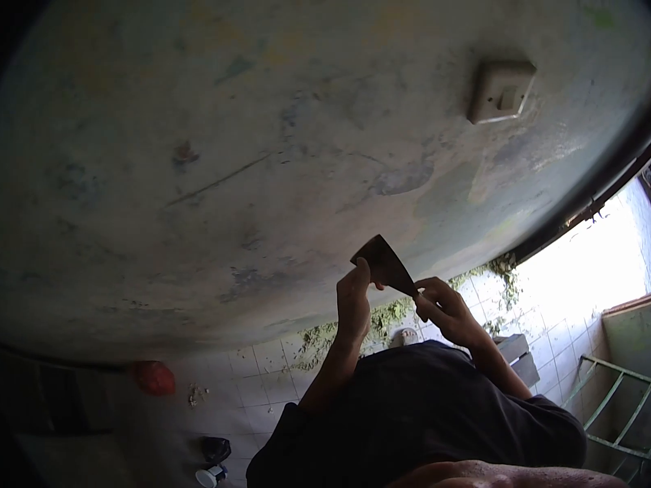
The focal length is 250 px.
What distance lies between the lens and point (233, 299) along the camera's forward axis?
22.56 inches

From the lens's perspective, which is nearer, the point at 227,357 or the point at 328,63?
the point at 328,63

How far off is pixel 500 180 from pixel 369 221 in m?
0.267

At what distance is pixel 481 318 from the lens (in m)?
1.308

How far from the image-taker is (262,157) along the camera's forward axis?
21.2cm

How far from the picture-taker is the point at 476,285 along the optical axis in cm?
137.9

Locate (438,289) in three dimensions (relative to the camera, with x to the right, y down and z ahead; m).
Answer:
(0.178, 0.073, 0.364)

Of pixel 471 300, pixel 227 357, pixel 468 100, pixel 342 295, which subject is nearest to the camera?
pixel 468 100

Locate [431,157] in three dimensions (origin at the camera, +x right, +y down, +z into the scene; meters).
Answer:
(0.129, -0.108, 0.276)

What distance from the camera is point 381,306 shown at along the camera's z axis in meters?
1.480

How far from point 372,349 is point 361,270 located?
3.898 ft

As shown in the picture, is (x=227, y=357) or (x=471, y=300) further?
(x=227, y=357)

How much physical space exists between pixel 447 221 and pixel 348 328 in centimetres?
30.5

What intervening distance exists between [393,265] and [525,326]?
1.551 m

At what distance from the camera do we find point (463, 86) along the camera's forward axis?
0.564 ft

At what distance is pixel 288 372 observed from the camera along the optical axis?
1443 mm

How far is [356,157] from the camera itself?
24.8 cm

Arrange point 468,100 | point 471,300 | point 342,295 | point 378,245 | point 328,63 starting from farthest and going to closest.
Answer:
point 471,300 → point 342,295 → point 378,245 → point 468,100 → point 328,63

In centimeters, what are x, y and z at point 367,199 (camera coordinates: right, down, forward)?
(5.6, -6.0, 33.0)

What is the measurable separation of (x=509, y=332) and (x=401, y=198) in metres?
1.513

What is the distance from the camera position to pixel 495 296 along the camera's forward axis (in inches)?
52.01

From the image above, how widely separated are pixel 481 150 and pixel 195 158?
1.113 ft

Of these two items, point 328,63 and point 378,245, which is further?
point 378,245
